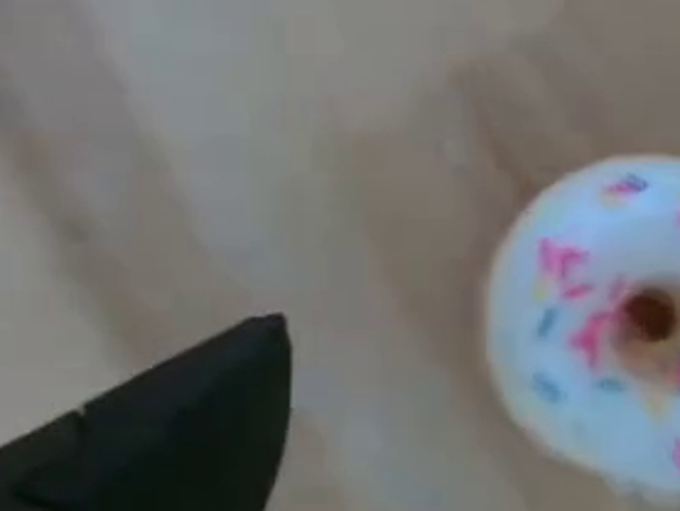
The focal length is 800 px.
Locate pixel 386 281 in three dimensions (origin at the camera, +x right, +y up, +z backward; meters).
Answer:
(0.008, -0.004, -0.137)

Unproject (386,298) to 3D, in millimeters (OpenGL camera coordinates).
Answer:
(8, -7, -138)

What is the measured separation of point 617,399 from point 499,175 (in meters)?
0.041

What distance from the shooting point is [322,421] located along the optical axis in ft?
0.468

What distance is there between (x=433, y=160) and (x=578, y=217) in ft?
0.094

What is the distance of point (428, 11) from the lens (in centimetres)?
13.0

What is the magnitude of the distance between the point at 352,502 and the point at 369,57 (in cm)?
7.7

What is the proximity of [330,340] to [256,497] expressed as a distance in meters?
0.045

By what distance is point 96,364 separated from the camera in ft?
0.493

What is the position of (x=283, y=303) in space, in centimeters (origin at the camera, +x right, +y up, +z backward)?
(-0.9, -0.8, -14.2)

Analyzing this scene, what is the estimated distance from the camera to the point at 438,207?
0.134 meters

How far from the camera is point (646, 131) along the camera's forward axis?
0.409 ft

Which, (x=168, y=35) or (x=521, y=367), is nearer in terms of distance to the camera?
(x=521, y=367)

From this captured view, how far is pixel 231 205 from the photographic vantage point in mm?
141

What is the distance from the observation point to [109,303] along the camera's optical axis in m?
0.148

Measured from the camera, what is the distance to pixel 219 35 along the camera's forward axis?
138 mm

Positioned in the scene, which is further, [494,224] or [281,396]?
[494,224]

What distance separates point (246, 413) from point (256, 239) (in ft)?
0.169

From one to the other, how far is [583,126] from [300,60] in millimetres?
49

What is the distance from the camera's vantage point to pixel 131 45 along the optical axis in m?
0.142

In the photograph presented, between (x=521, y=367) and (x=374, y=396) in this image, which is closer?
(x=521, y=367)
